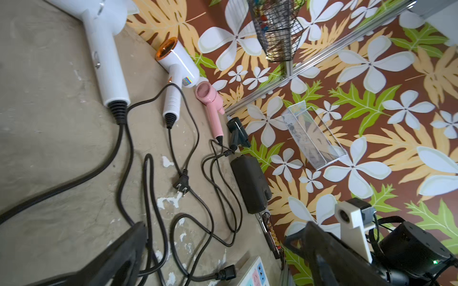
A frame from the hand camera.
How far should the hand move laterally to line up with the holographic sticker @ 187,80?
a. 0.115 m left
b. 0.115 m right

a. 0.115 m left

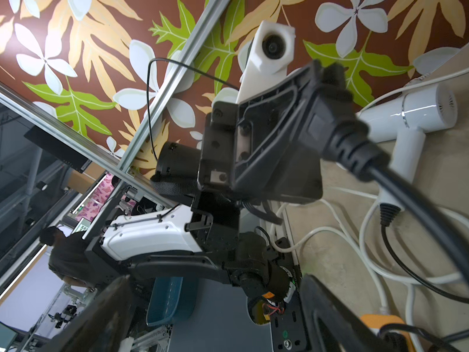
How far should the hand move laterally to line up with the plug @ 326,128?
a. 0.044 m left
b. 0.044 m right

b. 0.044 m right

